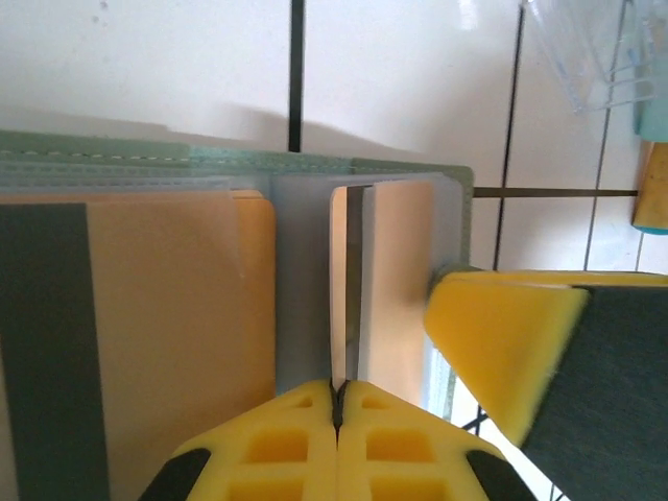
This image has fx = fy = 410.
Find out if the credit card @ 344,283 is farther than 23 cm from the camera

No.

Checking: how far is the card holder @ 314,166 from my camera right now? Reply in plain English.

The card holder @ 314,166 has a depth from the camera of 10.4 cm.

how far away is pixel 547,42 from the camera in this shot
Reply in plain English.

The depth of pixel 547,42 is 16.6 cm.

